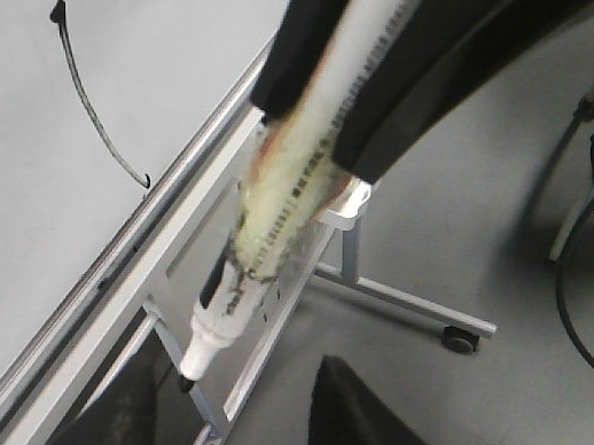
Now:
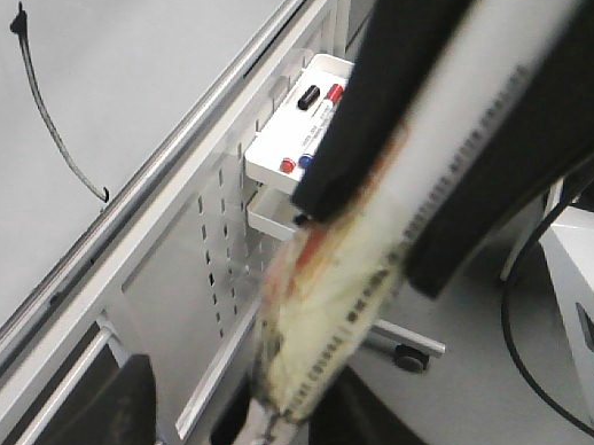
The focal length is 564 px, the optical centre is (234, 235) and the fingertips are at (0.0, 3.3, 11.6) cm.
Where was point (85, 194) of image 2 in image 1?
[127, 181]
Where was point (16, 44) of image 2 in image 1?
[56, 32]
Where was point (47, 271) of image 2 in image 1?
[94, 258]
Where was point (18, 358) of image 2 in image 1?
[71, 342]
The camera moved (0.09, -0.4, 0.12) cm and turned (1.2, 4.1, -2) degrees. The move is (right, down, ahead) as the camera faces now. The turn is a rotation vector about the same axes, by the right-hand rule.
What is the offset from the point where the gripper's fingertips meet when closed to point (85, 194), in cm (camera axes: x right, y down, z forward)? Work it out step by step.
Match in image 1: (127, 181)
Lens distortion: small
Corrected for the turn = (127, 181) rotated by (-1.2, -4.1, 2) degrees = (87, 188)
Shift in y = 188 - 194 = -6 px, too small to triangulate
Depth ≈ 35.1 cm
Right of the camera = (x - centre x) · depth / focal length = (85 - 234) · 35.1 / 564 = -9.3 cm
Down from the camera = (y - centre y) · depth / focal length = (194 - 235) · 35.1 / 564 = -2.6 cm
Offset = (right, down, depth) - fingertips = (-9.3, -2.6, 35.1) - (0.0, 3.3, 11.6) = (-9.3, -5.9, 23.5) cm
Between the fingers? no
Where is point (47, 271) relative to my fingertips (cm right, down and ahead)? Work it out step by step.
Match in image 1: (94, 258)
Lens distortion: small
Corrected for the turn = (94, 258) rotated by (-1.2, -4.1, 2) degrees = (49, 265)
Shift in y = 265 - 271 = -6 px, too small to triangulate
Depth ≈ 34.3 cm
Right of the camera = (x - centre x) · depth / focal length = (47 - 234) · 34.3 / 564 = -11.4 cm
Down from the camera = (y - centre y) · depth / focal length = (271 - 235) · 34.3 / 564 = 2.2 cm
Offset = (right, down, depth) - fingertips = (-11.4, 2.2, 34.3) - (0.0, 3.3, 11.6) = (-11.4, -1.1, 22.7) cm
Between the fingers? no
